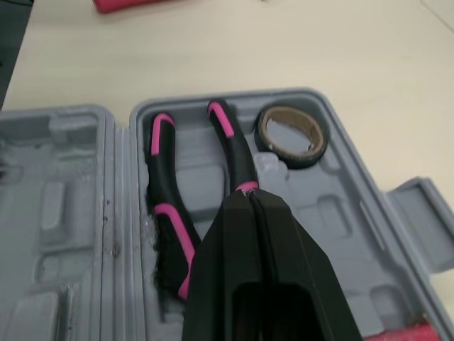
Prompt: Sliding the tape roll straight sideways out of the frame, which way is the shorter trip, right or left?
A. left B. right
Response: B

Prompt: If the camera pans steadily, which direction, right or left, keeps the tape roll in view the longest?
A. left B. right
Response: B

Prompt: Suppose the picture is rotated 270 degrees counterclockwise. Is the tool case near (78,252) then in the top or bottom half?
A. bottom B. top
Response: B

